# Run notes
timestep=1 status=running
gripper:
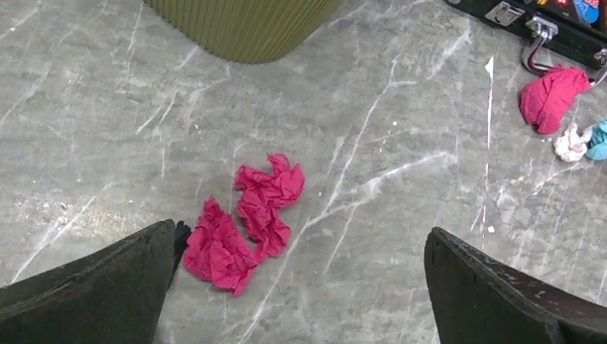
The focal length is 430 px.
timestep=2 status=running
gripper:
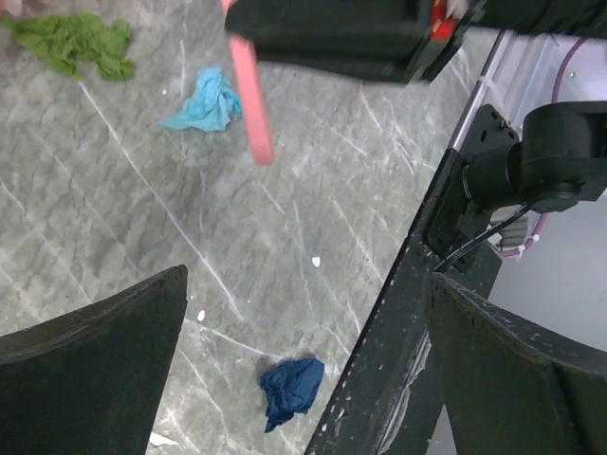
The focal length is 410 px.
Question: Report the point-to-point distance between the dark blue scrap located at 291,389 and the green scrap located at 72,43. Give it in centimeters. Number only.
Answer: 29.1

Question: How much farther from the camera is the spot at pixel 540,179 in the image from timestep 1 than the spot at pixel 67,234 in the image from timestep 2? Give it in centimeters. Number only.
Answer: 13.1

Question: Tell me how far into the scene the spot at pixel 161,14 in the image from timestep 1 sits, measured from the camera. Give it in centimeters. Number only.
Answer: 30.8

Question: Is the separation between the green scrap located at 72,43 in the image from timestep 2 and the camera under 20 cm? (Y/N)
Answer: N

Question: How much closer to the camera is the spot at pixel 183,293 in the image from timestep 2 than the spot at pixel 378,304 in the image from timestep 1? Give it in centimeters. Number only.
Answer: 16.6

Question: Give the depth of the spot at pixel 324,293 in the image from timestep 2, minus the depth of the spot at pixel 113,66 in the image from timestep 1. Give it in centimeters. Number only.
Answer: 6.4

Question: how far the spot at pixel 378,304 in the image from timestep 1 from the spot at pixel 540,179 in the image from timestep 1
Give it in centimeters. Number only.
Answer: 21.8

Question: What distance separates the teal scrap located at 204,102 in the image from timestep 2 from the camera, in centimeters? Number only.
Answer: 30.6

